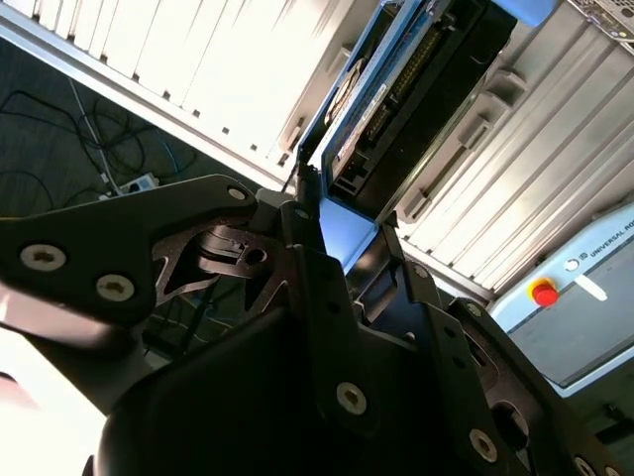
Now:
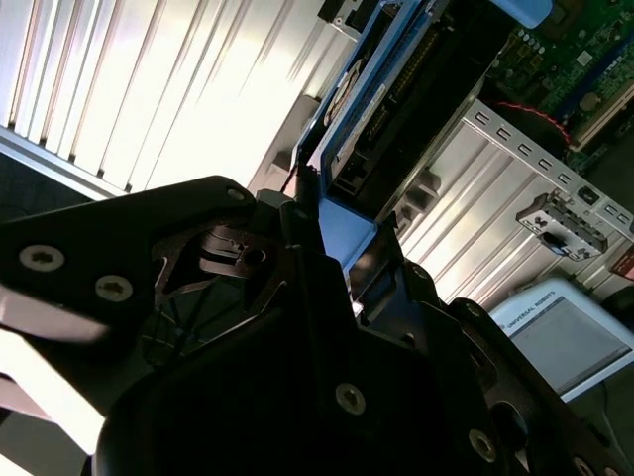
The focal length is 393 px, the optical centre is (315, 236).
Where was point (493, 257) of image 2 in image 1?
[576, 175]
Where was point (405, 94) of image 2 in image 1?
moved
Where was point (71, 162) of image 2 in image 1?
[103, 62]
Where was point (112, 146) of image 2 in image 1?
[151, 42]
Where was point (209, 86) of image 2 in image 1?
out of view
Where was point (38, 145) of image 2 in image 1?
[65, 40]
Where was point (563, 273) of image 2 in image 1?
out of view
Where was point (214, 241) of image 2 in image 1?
moved
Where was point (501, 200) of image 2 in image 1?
[592, 104]
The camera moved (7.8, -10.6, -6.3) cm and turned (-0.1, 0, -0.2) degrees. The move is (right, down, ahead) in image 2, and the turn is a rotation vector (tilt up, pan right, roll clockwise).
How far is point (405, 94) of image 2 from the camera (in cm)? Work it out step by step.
Match in image 1: it moved, so can't triangulate
Depth ≈ 12.7 cm
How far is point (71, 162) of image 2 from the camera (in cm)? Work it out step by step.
Match in image 1: (103, 62)
Lens distortion: small
Corrected for the turn = (103, 62) rotated by (0.1, 0, 0.2) degrees = (103, 60)
Disparity in y = 60 - 162 = -102 px
Pixels from centre = 60 - 236 = -176 px
Depth = (focal length * move down - pixels from centre * move ahead) / disparity = (393 * (-10.6) - (-176) * (-6.3)) / (-102) = (-4165.8 - 1108.8) / (-102) = -5274.6 / (-102) = 51.7 cm
